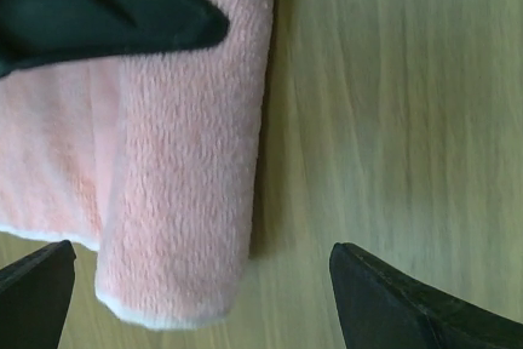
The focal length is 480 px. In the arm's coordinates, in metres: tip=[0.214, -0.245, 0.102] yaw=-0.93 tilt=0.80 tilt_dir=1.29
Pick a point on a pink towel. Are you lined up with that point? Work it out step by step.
Pink towel: at (124, 156)
Where the gripper would land if lowered straight down: (305, 189)
Gap right in the image ≈ -0.058 m
Gap up in the image ≈ 0.019 m
Image right, in the arm's axes = (cos(yaw), sin(yaw)) = (cos(-0.93), sin(-0.93)) = (0.598, -0.802)
Image up, in the arm's axes = (-sin(yaw), cos(yaw)) = (0.802, 0.598)
Move = gap right × image right + gap up × image up = -0.058 × (0.598, -0.802) + 0.019 × (0.802, 0.598) = (-0.019, 0.058) m
Goal = tip + move = (0.214, -0.245) + (-0.019, 0.058) = (0.195, -0.187) m
Length of the move = √((-0.019)² + 0.058²) = 0.061 m
Lined up (within 0.02 m)? 0.061 ≥ 0.02, so no
